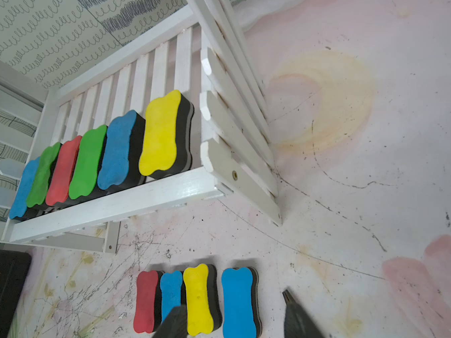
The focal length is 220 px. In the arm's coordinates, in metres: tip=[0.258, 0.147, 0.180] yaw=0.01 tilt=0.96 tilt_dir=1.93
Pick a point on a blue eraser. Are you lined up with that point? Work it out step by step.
Blue eraser: at (241, 325)
Where the gripper would land if it went straight down: (304, 304)
Error right in the image ≈ -0.062 m
Error up in the image ≈ -0.019 m
Image right, in the arm's axes = (cos(yaw), sin(yaw)) = (cos(0.01), sin(0.01)) = (1.000, 0.010)
Image up, in the arm's axes = (-sin(yaw), cos(yaw)) = (-0.010, 1.000)
Move = error right * image right + error up * image up = -0.062 * (1.000, 0.010) + (-0.019) * (-0.010, 1.000) = (-0.062, -0.020) m
Target = tip + move = (0.258, 0.147) + (-0.062, -0.020) = (0.196, 0.127) m
Distance to move = sqrt((-0.062)^2 + (-0.020)^2) = 0.065 m
Lined up (within 0.02 m)? 0.065 >= 0.02, so no
